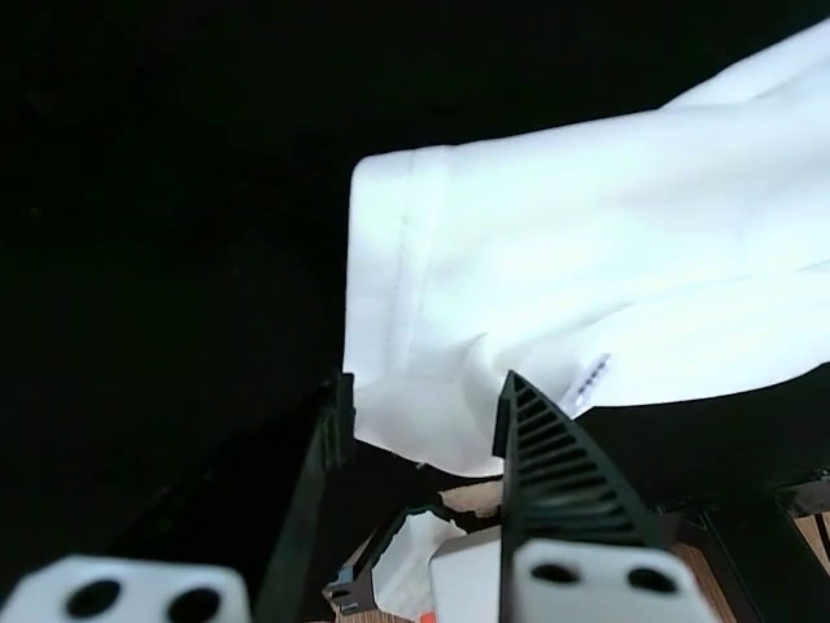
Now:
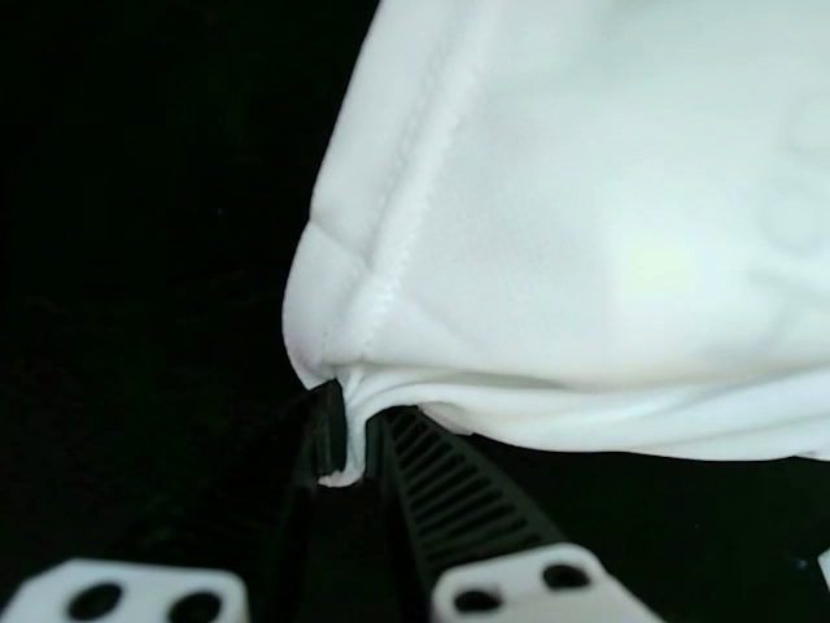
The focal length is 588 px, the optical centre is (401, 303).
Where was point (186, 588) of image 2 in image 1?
on the gripper
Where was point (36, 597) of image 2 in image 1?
on the gripper
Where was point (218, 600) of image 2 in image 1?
on the gripper
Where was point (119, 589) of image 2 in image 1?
on the gripper
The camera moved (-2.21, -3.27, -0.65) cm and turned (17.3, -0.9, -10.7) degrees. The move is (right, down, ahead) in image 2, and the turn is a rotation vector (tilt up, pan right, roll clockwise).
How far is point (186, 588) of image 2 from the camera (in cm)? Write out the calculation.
In image 1: it moves with the camera, so can't triangulate
Estimated depth ≈ 7.1 cm
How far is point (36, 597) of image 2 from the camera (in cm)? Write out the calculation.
In image 1: it moves with the camera, so can't triangulate
Estimated depth ≈ 7.0 cm
